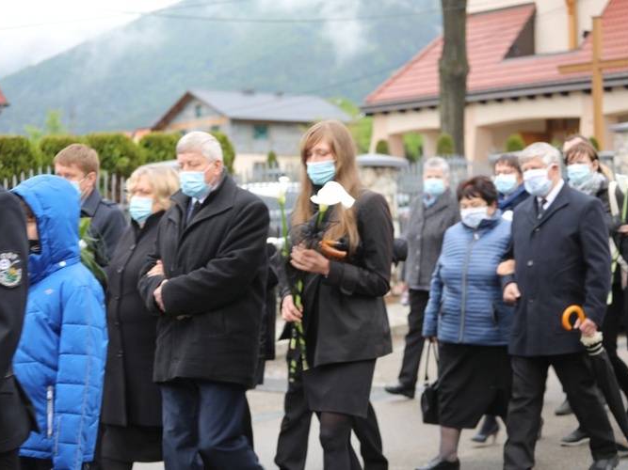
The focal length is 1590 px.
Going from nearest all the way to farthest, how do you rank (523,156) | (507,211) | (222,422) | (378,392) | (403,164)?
(222,422), (523,156), (507,211), (378,392), (403,164)

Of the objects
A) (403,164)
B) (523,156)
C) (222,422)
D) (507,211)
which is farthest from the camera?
(403,164)

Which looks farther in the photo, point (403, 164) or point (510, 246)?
point (403, 164)

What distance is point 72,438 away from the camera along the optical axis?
21.7ft

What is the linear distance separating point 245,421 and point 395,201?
54.1 feet

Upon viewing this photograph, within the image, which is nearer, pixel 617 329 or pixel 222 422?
pixel 222 422

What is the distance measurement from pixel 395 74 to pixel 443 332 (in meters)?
42.3

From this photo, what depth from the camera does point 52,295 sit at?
6.82 meters

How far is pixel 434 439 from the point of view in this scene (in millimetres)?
11622

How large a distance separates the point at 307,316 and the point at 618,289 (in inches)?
176

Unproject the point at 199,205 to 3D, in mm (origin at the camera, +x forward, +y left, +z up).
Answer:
(8333, 603, 156)

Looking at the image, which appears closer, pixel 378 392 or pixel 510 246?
pixel 510 246

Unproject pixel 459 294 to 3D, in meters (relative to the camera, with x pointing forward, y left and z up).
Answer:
(10.30, -0.95, -0.39)

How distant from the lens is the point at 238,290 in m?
8.02

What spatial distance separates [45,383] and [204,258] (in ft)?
5.13

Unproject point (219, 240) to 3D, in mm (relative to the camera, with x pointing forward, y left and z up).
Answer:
(8088, 480, -26)

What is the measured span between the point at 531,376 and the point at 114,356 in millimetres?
2533

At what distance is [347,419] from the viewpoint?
8.27m

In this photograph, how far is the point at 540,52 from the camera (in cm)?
4819

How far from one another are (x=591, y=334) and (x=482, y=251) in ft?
4.47

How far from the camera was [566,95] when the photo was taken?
43.7 meters

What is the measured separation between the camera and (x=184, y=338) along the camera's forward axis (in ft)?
26.2

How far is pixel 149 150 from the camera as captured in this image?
20666 mm
